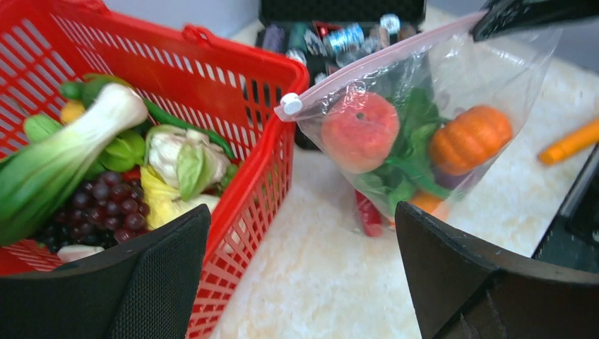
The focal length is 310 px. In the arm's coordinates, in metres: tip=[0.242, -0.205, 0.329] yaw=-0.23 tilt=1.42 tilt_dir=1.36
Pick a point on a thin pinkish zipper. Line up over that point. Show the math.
Thin pinkish zipper: pixel (400, 51)
Spot straight below the gripper: (322, 303)
Offset right in the picture ≈ 0.072 m
Offset up in the picture ≈ 0.140 m
Picture right, in the arm's axes = (cos(yaw), sin(yaw)) = (cos(-0.23), sin(-0.23)) = (0.974, -0.228)
Picture up, in the arm's axes = (-sin(yaw), cos(yaw)) = (0.228, 0.974)
Move = offset right · picture right + offset up · picture up = 0.072 · (0.974, -0.228) + 0.140 · (0.228, 0.974) = (0.102, 0.120) m
Goal = tip + move = (0.242, -0.205) + (0.102, 0.120) = (0.344, -0.085) m
Distance to move = √(0.102² + 0.120²) = 0.157 m
Lined up already (within 0.02 m)? 0.157 ≥ 0.02, so no
